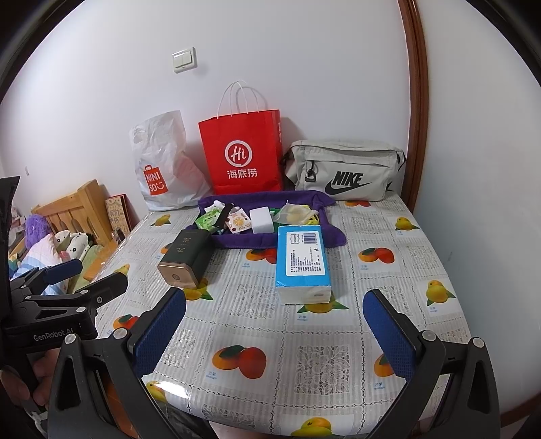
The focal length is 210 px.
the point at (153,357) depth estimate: 7 centimeters
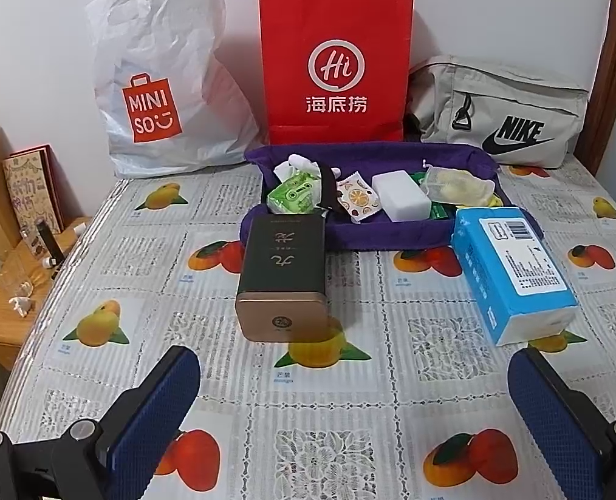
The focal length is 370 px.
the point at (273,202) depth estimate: 46 centimeters
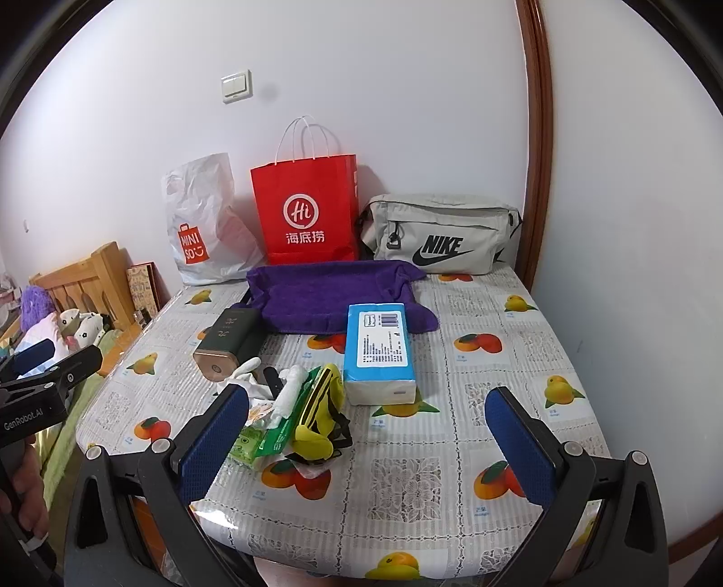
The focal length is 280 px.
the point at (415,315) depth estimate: 48 centimeters
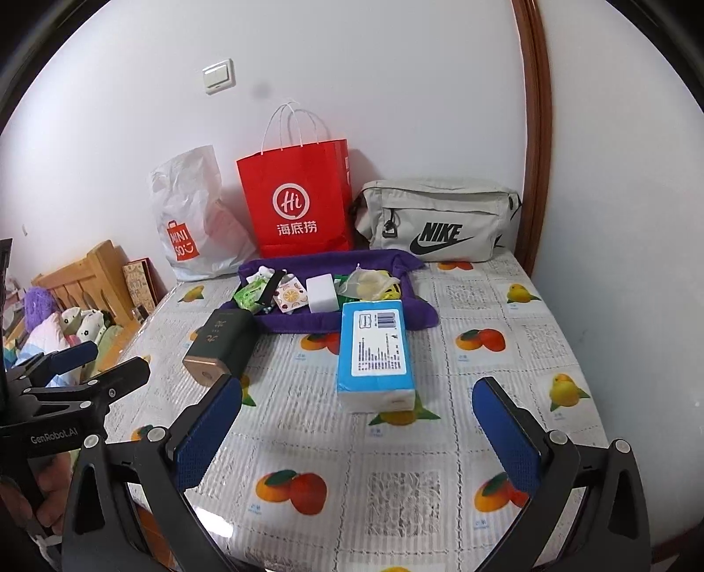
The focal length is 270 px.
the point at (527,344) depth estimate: 38 centimeters
